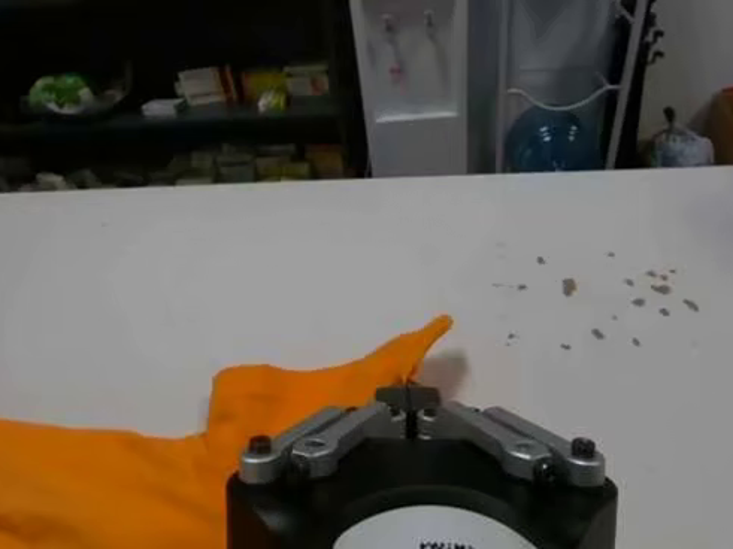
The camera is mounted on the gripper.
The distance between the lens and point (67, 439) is 11in.
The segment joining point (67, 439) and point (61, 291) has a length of 6in.
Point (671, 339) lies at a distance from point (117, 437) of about 12in.
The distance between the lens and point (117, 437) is 11in.
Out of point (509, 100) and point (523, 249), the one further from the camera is point (509, 100).
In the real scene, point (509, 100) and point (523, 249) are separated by 54in, point to point.
